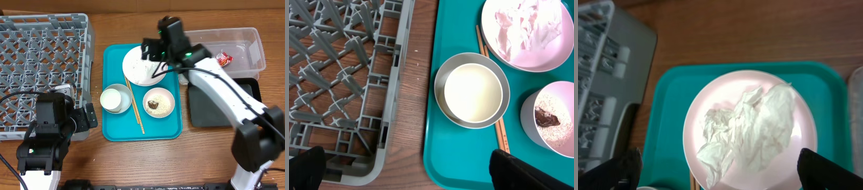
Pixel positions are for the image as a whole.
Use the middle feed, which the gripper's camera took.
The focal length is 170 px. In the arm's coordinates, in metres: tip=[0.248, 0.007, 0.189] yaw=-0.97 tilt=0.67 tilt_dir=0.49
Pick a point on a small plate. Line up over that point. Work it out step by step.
Small plate: pixel (529, 59)
Spot straight below the gripper: (397, 140)
Offset right in the image ≈ 0.250 m
Offset up in the image ≈ 0.151 m
Image right, in the arm's axes = (cos(yaw), sin(yaw)) = (cos(-0.97), sin(-0.97)) = (0.565, -0.825)
Image up, in the arm's axes = (-sin(yaw), cos(yaw)) = (0.825, 0.565)
Move = offset right · image right + offset up · image up = 0.250 · (0.565, -0.825) + 0.151 · (0.825, 0.565) = (0.266, -0.121) m
Goal = tip + move = (0.248, 0.007) + (0.266, -0.121) = (0.514, -0.114) m
Length of the move = √(0.266² + (-0.121)²) = 0.292 m
Lined up to begin with (within 0.02 m)? 0.292 ≥ 0.02, so no
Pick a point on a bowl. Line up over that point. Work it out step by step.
Bowl: pixel (471, 118)
Spot straight below the gripper: (397, 140)
Offset right in the image ≈ 0.090 m
Offset up in the image ≈ 0.030 m
Image right, in the arm's axes = (cos(yaw), sin(yaw)) = (cos(-0.97), sin(-0.97)) = (0.565, -0.825)
Image up, in the arm's axes = (-sin(yaw), cos(yaw)) = (0.825, 0.565)
Move = offset right · image right + offset up · image up = 0.090 · (0.565, -0.825) + 0.030 · (0.825, 0.565) = (0.076, -0.057) m
Goal = tip + move = (0.248, 0.007) + (0.076, -0.057) = (0.324, -0.050) m
Length of the move = √(0.076² + (-0.057)²) = 0.095 m
Lined up to begin with (within 0.02 m)? 0.095 ≥ 0.02, so no
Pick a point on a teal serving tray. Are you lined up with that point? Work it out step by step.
Teal serving tray: pixel (461, 163)
Spot straight below the gripper: (397, 140)
Offset right in the image ≈ 0.109 m
Offset up in the image ≈ -0.038 m
Image right, in the arm's axes = (cos(yaw), sin(yaw)) = (cos(-0.97), sin(-0.97)) = (0.565, -0.825)
Image up, in the arm's axes = (-sin(yaw), cos(yaw)) = (0.825, 0.565)
Move = offset right · image right + offset up · image up = 0.109 · (0.565, -0.825) + (-0.038) · (0.825, 0.565) = (0.030, -0.111) m
Goal = tip + move = (0.248, 0.007) + (0.030, -0.111) = (0.278, -0.104) m
Length of the move = √(0.030² + (-0.111)²) = 0.115 m
Lined up (within 0.02 m)? 0.115 ≥ 0.02, so no
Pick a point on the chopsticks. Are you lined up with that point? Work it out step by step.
Chopsticks: pixel (501, 134)
Spot straight below the gripper: (397, 140)
Offset right in the image ≈ 0.181 m
Offset up in the image ≈ 0.011 m
Image right, in the arm's axes = (cos(yaw), sin(yaw)) = (cos(-0.97), sin(-0.97)) = (0.565, -0.825)
Image up, in the arm's axes = (-sin(yaw), cos(yaw)) = (0.825, 0.565)
Move = offset right · image right + offset up · image up = 0.181 · (0.565, -0.825) + 0.011 · (0.825, 0.565) = (0.111, -0.143) m
Goal = tip + move = (0.248, 0.007) + (0.111, -0.143) = (0.359, -0.136) m
Length of the move = √(0.111² + (-0.143)²) = 0.181 m
Lined up (within 0.02 m)? 0.181 ≥ 0.02, so no
